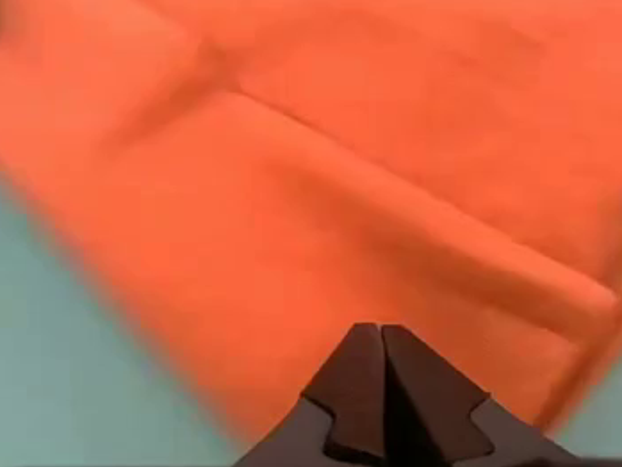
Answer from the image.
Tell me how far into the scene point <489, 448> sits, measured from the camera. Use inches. roughly 2.4 inches
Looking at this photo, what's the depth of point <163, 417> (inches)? roughly 5.6 inches
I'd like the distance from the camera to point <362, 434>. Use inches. roughly 2.5 inches
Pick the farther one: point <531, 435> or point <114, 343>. point <114, 343>
